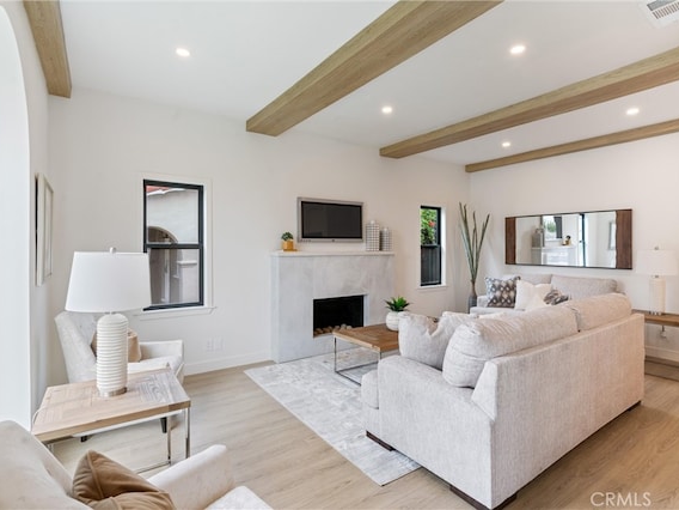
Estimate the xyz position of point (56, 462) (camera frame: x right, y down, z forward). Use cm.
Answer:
(-78, 57, 104)

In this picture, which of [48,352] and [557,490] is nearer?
[557,490]

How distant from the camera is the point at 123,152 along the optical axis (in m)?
3.64

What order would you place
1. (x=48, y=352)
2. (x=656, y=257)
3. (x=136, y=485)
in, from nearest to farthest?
(x=136, y=485), (x=48, y=352), (x=656, y=257)

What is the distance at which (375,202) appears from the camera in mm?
5479

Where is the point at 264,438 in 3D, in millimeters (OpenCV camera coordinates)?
(-537, 1319, 2697)

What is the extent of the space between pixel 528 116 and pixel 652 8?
1.58 metres

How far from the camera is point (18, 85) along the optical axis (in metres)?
2.10

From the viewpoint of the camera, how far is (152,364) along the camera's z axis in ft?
9.25

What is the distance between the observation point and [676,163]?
4.35 meters

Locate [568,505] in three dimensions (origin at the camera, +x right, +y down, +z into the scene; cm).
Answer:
(122, 134, 200)

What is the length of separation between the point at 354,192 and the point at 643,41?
10.9 ft

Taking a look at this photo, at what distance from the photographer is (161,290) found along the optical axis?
3.98 metres

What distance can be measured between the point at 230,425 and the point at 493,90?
3.65 metres

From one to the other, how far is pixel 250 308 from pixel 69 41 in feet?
9.42

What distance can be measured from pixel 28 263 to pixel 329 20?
2337mm

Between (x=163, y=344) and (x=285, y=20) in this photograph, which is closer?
(x=285, y=20)

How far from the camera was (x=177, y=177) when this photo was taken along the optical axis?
391 centimetres

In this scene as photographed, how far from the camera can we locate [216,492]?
142cm

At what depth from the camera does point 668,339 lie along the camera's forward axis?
445 centimetres

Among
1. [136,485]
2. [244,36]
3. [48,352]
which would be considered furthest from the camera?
[48,352]

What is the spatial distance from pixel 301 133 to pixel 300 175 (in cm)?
53
